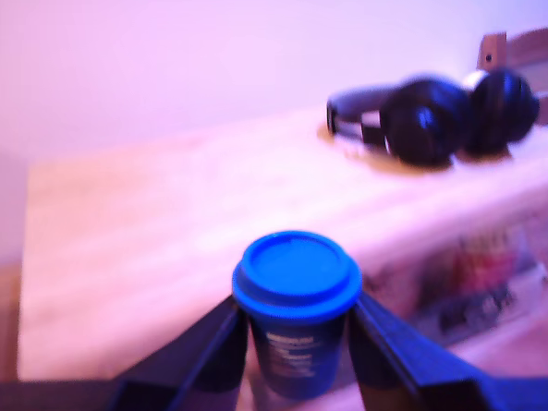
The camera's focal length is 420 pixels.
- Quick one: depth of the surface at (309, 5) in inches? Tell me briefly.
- It's roughly 22.1 inches from the lens.
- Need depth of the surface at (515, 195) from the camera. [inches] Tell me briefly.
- 11.9 inches, roughly.
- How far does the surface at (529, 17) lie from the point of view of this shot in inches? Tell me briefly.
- Roughly 30.5 inches.
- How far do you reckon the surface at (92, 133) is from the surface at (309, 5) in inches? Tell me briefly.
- Straight line: 12.7 inches.
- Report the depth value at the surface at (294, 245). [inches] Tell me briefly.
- Looks like 4.8 inches.
